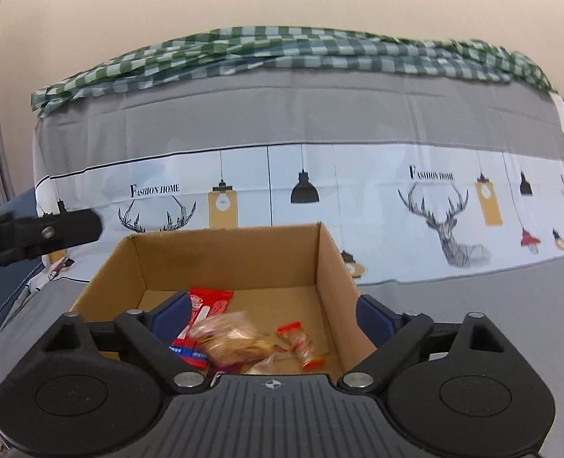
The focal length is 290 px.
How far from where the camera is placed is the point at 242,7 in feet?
1.962

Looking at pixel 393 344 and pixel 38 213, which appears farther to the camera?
pixel 38 213

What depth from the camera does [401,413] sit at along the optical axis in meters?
0.044

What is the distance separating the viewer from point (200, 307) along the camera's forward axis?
36.8 centimetres

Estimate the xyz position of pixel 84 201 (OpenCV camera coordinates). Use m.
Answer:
(-0.468, -0.067, 0.564)

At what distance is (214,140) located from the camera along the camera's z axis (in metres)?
0.565

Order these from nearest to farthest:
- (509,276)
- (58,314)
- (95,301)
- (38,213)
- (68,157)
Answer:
(95,301) → (58,314) → (509,276) → (38,213) → (68,157)

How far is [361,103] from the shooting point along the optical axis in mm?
563

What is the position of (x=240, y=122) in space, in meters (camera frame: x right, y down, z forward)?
(-0.085, -0.219, 0.560)

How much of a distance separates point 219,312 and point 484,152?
0.695 metres

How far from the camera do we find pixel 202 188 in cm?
57.5

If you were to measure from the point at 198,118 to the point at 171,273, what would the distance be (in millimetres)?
337

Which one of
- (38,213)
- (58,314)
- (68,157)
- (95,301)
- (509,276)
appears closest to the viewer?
(95,301)

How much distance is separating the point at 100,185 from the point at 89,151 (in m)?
0.089

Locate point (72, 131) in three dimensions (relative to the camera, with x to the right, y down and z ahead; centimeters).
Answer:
(-50.4, -23.7, 52.9)

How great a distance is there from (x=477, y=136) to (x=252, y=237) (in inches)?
24.12

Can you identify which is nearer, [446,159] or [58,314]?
[58,314]

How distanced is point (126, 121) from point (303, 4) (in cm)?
55.4

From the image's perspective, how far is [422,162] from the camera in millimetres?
567

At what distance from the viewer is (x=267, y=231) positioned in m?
0.376

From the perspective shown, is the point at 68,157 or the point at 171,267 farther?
the point at 68,157

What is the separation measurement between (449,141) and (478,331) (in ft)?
2.104

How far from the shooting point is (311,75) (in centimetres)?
55.1
